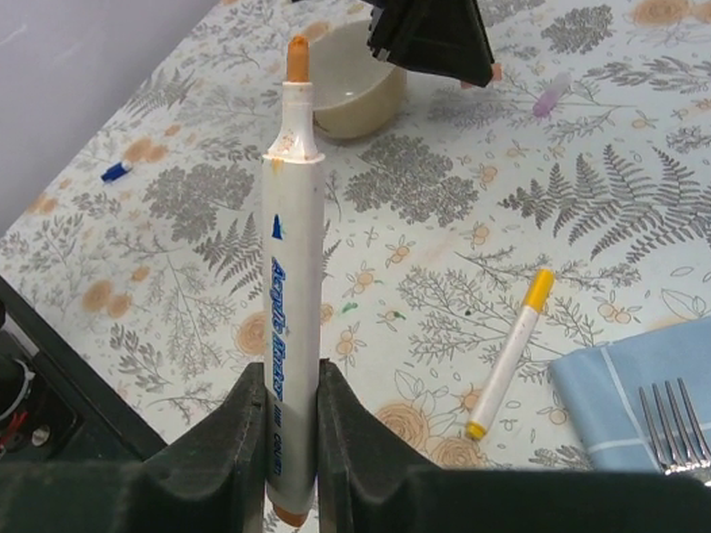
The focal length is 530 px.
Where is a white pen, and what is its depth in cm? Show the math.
Pixel: (292, 248)
Endpoints: (264, 281), (321, 281)
Size in pixels = 321 - 264 = 57 px
True size ≈ 1.2 cm
Depth = focal length × true size / size in pixels = 530 × 1.2 / 57 = 11.2 cm
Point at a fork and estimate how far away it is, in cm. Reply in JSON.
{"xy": [681, 428], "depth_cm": 27.6}
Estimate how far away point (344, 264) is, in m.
0.440
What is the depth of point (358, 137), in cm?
51.0
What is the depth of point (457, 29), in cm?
36.8
